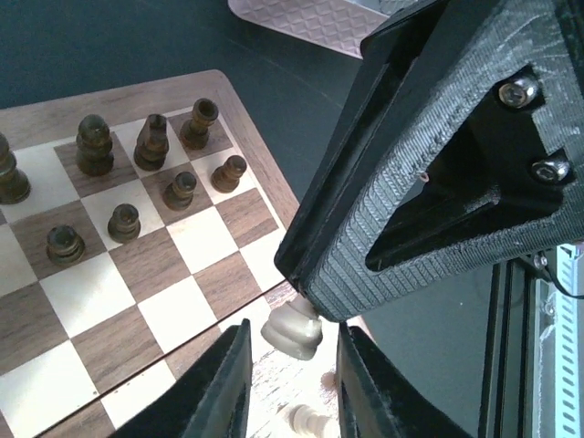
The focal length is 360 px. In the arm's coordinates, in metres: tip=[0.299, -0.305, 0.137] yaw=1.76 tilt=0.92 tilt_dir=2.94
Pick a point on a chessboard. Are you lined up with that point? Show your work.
Chessboard: at (100, 332)
Going straight down, the gripper lands at: (295, 344)
Offset right in the picture ≈ -0.050 m
Offset up in the picture ≈ 0.006 m
Picture right, in the arm's axes = (cos(yaw), sin(yaw)) = (cos(1.76), sin(1.76)) = (-0.188, 0.982)
Picture up, in the arm's axes = (-sin(yaw), cos(yaw)) = (-0.982, -0.188)
Move = offset right × picture right + offset up × picture up = -0.050 × (-0.188, 0.982) + 0.006 × (-0.982, -0.188) = (0.004, -0.050) m
Goal = tip + move = (0.299, -0.305) + (0.004, -0.050) = (0.303, -0.355) m
Length of the move = √(0.004² + (-0.050)²) = 0.050 m
Lined up (within 0.02 m)? 0.050 ≥ 0.02, so no
